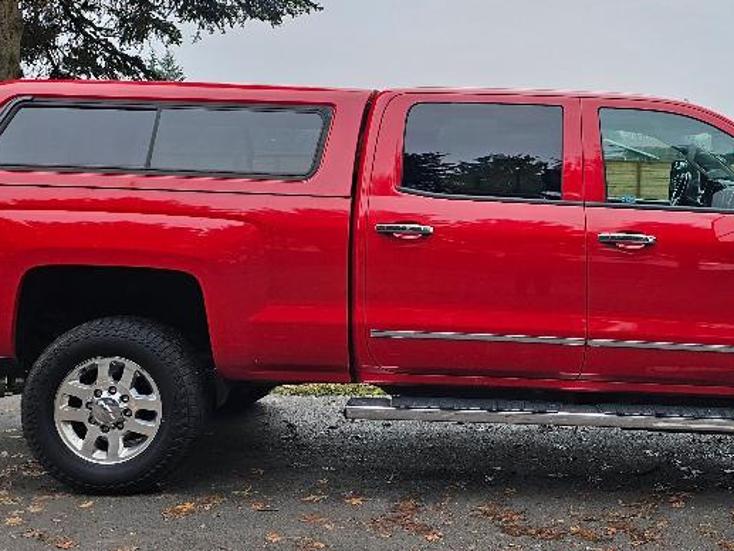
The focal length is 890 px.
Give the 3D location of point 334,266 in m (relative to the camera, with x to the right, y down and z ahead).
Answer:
(-0.15, -0.05, 4.56)

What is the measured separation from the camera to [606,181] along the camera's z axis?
4.36 metres

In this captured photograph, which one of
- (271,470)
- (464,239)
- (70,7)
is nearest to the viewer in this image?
(464,239)

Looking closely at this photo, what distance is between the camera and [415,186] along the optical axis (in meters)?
4.56

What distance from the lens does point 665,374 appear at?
4357 millimetres

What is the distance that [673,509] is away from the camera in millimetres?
4372

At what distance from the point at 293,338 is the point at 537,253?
1327 millimetres

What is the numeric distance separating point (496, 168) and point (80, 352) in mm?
2319

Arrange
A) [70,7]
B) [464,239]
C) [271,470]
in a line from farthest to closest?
[70,7] → [271,470] → [464,239]

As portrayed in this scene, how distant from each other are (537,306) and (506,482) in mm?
1110

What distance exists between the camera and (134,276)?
502 cm

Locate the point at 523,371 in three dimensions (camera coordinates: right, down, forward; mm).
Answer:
(800, 488, 4505)

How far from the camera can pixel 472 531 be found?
4.19 meters

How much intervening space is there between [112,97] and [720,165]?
3.26 meters

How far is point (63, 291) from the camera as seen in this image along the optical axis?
522cm

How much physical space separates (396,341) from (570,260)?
97 centimetres

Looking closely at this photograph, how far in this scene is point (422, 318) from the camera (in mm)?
4512

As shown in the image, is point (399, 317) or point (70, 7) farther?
point (70, 7)

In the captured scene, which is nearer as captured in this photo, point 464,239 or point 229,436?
point 464,239

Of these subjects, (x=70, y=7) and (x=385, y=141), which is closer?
(x=385, y=141)

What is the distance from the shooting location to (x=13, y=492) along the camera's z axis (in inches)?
198

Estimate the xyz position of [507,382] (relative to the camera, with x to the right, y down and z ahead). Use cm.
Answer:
(73, 55, 457)

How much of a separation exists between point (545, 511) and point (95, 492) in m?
2.31
